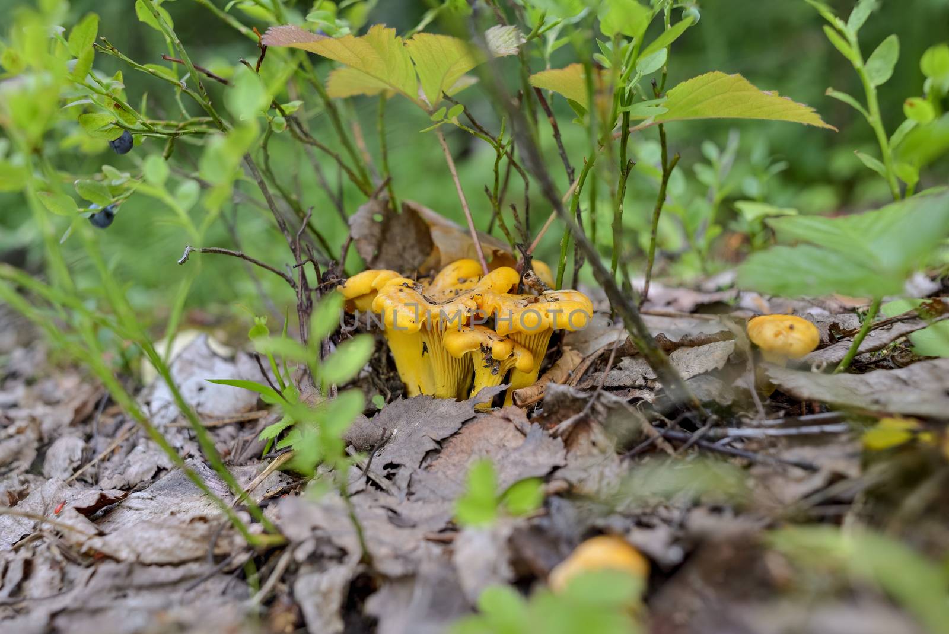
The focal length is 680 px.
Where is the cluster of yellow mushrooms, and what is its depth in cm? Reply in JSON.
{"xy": [466, 325], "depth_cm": 24.3}
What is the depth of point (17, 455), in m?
0.303
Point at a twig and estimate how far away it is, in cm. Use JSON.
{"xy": [659, 210], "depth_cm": 27.2}
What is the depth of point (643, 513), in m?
0.181
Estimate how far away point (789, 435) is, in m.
0.193
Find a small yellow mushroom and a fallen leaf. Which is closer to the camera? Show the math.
Small yellow mushroom: at (599, 561), depth ≈ 15.5 cm
Fallen leaf: at (490, 446), depth ≈ 22.0 cm
Comparison: 15.5 < 22.0
Closer to the camera: small yellow mushroom
